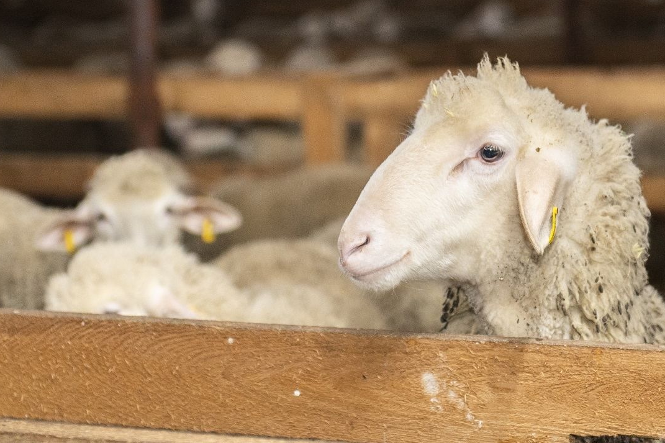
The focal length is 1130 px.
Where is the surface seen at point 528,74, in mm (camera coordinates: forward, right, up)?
(4596, 794, 599)

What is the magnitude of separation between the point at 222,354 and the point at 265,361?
7 centimetres

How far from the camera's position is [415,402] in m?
1.80

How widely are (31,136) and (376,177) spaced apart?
5223 millimetres

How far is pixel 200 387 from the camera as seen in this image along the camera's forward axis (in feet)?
6.07

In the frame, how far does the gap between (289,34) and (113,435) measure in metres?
9.24

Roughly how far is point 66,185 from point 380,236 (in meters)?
2.98

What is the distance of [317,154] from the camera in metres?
4.82

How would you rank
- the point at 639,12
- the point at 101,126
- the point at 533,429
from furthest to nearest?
1. the point at 639,12
2. the point at 101,126
3. the point at 533,429

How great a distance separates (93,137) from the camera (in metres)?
7.28

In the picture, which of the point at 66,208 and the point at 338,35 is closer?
the point at 66,208

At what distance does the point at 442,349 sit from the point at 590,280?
1.68ft

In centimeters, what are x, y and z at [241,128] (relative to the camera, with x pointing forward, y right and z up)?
(729, -59, 60)

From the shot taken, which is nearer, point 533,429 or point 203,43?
point 533,429

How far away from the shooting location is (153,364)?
1866mm

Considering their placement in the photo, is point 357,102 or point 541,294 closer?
point 541,294

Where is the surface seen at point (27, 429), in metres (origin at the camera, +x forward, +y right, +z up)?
(1.75, -0.48, -0.32)

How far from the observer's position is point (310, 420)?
1.83 m

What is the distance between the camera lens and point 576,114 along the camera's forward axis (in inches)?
88.6

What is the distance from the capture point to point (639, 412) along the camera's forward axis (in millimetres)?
1726

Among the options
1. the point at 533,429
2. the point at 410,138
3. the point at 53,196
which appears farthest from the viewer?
the point at 53,196

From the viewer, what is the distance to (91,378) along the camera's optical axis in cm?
189

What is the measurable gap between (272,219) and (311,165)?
0.52 m
